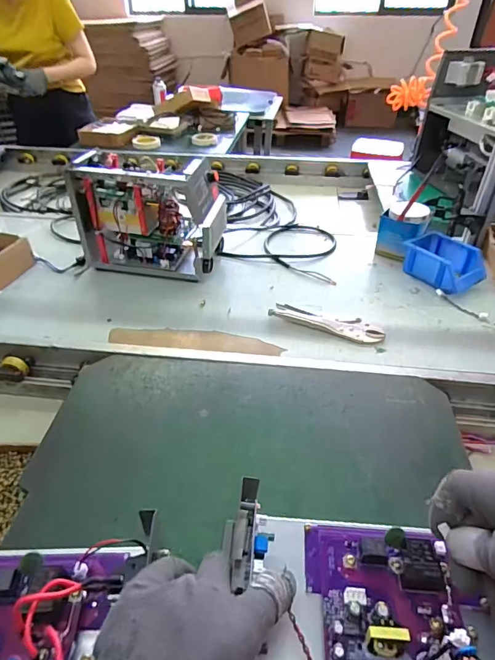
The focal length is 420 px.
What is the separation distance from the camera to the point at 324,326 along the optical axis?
0.795m

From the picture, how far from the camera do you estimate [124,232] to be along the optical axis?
90.0 centimetres

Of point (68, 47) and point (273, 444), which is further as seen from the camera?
point (68, 47)

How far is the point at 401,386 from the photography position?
2.269 feet

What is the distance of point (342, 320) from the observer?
803 millimetres

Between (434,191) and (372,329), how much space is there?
88.2 cm

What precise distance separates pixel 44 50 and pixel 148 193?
1.320m

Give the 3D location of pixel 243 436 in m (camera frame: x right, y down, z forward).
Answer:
(-0.006, 0.155, 0.616)

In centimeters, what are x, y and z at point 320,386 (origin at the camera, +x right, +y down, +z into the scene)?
(11.8, 9.1, 68.3)

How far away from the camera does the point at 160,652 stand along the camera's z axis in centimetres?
21.8

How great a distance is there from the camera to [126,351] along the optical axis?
2.464 feet

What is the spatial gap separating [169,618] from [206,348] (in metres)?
0.550

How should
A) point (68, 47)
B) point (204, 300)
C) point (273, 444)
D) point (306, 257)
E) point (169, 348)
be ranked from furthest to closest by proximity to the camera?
point (68, 47)
point (306, 257)
point (204, 300)
point (169, 348)
point (273, 444)

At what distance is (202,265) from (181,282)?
0.195ft

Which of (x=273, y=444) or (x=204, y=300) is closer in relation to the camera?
(x=273, y=444)

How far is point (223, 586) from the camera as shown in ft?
0.853

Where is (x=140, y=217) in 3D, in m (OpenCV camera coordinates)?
(-0.218, -0.230, 0.860)

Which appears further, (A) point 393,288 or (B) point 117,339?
(A) point 393,288

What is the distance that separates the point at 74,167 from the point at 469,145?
124.1 cm

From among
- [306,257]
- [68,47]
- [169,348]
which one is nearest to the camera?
[169,348]

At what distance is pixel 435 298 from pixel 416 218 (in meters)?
0.194

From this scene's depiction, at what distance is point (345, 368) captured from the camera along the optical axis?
0.717m

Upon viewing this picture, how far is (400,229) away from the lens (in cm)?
95.3
